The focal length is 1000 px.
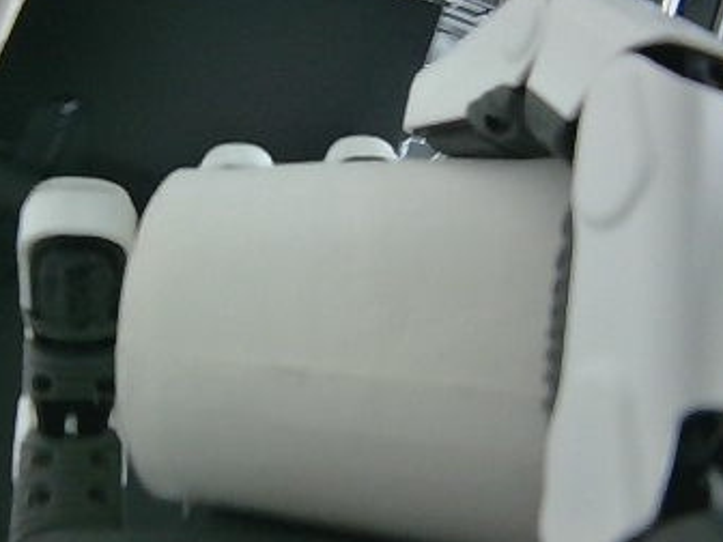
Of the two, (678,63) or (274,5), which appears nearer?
(678,63)

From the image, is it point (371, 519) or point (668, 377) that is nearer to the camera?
point (668, 377)

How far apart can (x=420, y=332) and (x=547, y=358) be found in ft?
0.047

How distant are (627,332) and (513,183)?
33 millimetres

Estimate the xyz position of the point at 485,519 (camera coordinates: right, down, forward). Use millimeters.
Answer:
(13, 27, 111)

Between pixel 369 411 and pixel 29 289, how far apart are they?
0.248ft

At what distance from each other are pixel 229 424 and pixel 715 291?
0.190 ft

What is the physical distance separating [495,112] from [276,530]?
0.187ft

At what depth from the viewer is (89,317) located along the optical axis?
161 millimetres

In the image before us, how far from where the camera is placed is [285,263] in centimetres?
12.2

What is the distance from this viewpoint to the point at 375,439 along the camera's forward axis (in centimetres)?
11.2

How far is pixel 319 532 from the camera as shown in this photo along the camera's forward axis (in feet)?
0.400

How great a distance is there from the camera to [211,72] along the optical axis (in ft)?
2.521

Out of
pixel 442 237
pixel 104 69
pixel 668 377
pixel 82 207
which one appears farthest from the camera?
pixel 104 69

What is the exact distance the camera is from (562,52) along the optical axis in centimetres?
10.2

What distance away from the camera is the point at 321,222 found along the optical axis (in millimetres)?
123

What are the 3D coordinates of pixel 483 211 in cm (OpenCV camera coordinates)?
(1.4, -0.7, 11.6)

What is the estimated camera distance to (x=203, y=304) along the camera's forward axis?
12.3 centimetres

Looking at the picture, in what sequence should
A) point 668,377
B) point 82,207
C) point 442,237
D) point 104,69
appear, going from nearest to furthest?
point 668,377
point 442,237
point 82,207
point 104,69

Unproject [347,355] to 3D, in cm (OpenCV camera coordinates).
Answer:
(-0.2, 1.0, 11.4)

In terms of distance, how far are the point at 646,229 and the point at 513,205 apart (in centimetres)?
2.7

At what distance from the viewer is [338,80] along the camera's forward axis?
78.8 centimetres
